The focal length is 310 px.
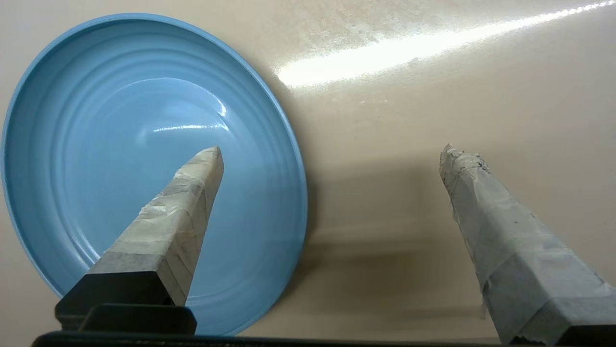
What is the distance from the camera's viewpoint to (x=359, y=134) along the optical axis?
181 millimetres

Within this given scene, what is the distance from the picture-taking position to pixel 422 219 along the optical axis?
0.183 metres

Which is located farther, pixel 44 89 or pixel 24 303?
pixel 24 303

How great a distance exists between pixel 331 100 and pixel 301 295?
126 millimetres

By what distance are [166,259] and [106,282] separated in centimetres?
1.3

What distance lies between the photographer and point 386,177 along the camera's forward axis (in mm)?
183

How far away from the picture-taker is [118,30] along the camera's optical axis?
0.178 meters

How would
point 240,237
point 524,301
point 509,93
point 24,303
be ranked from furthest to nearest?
point 24,303 > point 240,237 > point 509,93 > point 524,301

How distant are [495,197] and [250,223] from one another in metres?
0.141

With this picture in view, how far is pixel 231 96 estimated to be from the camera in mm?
186

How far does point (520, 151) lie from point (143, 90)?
0.227 metres

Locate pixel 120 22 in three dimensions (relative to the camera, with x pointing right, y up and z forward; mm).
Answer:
(-105, 85, 173)

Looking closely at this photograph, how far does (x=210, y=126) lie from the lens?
0.195 metres

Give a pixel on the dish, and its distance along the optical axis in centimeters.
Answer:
(121, 145), 20.9 centimeters

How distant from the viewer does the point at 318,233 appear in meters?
0.197

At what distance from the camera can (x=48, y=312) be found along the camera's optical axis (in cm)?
24.6

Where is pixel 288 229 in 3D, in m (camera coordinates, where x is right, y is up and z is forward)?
(-0.012, -0.031, 0.179)
